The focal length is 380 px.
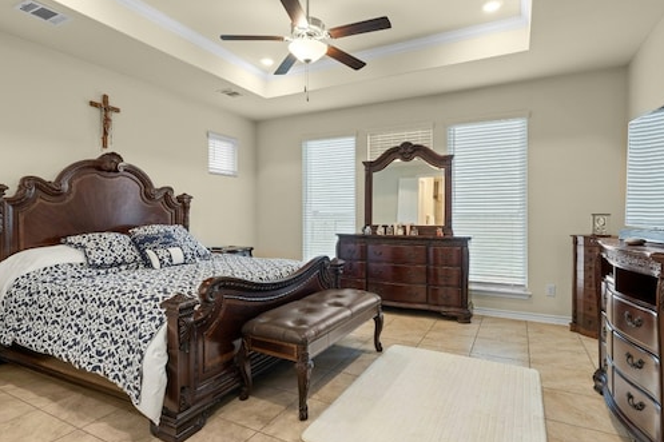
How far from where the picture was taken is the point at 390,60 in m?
4.13

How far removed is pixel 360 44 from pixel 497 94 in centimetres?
176

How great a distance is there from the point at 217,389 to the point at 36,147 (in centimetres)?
288

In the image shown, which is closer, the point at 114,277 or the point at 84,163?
the point at 114,277

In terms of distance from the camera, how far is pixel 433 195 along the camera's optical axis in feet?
15.3

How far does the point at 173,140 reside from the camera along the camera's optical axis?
472 cm

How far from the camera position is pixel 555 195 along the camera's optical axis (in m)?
4.24

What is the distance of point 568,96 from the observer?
415 cm

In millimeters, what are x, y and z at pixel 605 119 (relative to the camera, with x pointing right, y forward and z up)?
(2889, 3988, 1069)

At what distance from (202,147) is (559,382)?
4.71m

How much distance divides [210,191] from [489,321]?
3959 mm

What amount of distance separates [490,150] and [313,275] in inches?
107

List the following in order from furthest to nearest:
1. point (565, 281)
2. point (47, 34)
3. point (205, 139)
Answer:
point (205, 139), point (565, 281), point (47, 34)

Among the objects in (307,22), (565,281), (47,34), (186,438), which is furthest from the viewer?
(565,281)

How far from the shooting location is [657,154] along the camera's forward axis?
2.14m

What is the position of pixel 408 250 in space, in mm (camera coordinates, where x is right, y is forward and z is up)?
(909, 4497, -352)

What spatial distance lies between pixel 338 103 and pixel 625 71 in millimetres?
3207

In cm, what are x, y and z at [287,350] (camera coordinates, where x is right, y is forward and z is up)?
(-27, 228, -78)

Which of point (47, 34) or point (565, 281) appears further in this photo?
point (565, 281)

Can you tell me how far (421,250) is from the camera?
14.5 feet

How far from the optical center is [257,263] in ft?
11.5

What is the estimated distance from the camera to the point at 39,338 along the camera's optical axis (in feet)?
8.38

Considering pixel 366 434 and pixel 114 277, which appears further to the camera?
pixel 114 277
